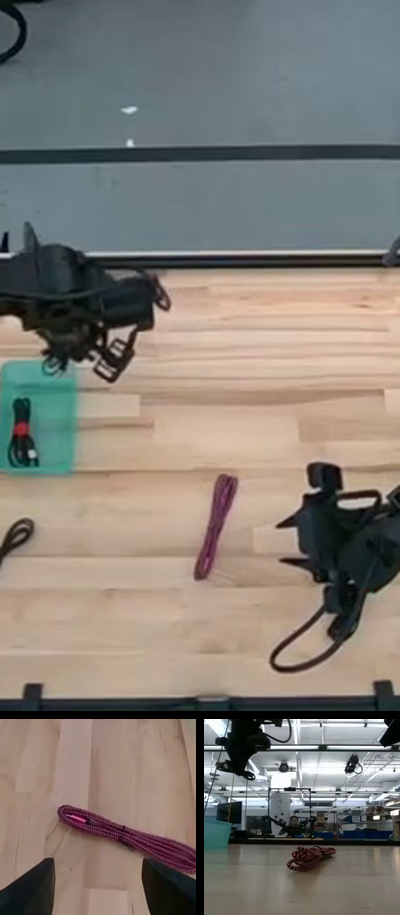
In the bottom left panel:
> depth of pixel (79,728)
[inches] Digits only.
14.1
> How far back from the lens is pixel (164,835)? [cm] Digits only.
29.3
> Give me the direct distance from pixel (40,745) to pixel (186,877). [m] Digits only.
0.297
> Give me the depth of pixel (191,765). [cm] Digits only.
35.2
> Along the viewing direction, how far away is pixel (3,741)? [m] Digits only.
0.330
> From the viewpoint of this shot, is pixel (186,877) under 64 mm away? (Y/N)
N
